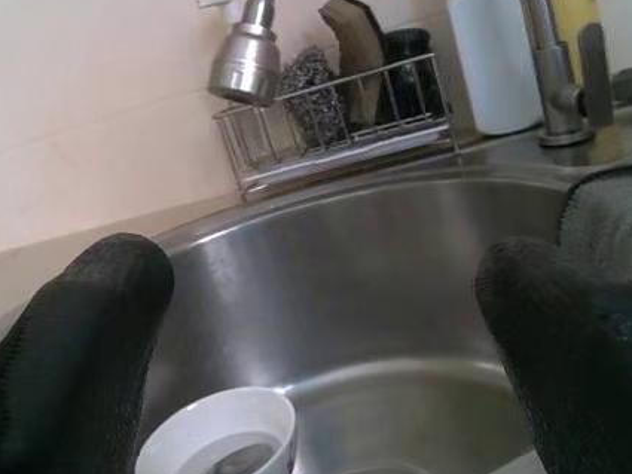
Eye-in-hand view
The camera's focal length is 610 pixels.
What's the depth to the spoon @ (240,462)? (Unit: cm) 44.7 cm
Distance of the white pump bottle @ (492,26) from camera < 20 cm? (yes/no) No
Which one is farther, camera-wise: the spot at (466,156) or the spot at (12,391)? The spot at (466,156)
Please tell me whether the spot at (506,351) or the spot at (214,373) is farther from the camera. The spot at (214,373)
